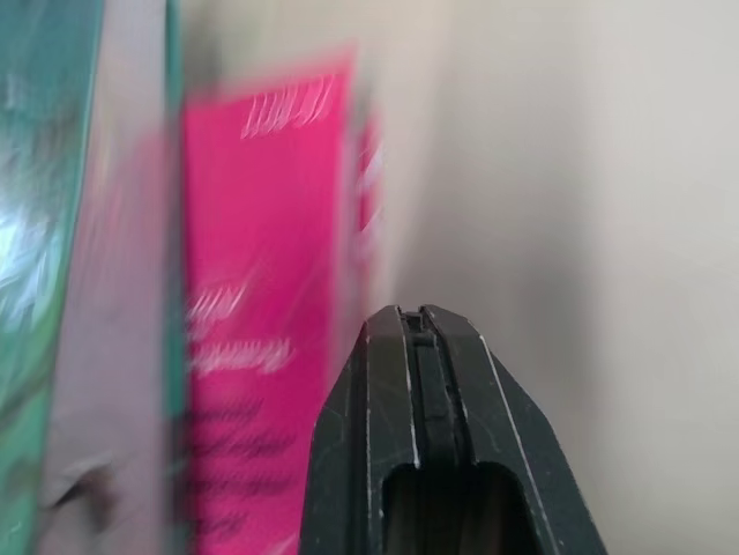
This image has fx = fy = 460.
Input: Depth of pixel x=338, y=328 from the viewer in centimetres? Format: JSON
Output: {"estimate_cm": 9.8}
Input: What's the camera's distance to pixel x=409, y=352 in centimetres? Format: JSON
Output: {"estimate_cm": 7.1}
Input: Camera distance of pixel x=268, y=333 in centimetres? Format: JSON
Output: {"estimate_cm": 10.1}
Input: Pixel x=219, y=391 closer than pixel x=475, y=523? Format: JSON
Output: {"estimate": false}
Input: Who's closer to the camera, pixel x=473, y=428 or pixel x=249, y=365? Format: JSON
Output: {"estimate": "pixel x=473, y=428"}
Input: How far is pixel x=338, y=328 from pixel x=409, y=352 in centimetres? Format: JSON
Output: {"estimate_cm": 3.0}
